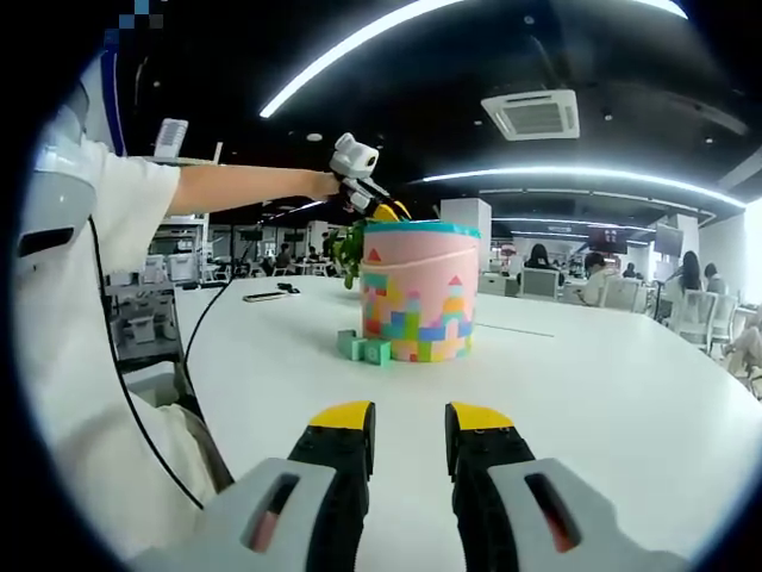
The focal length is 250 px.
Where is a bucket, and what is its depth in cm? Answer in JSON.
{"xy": [419, 277], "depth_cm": 34.5}
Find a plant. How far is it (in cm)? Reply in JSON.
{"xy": [345, 249], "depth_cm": 84.5}
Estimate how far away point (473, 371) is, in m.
0.329
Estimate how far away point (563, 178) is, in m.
3.583
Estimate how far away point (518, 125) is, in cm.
208.0
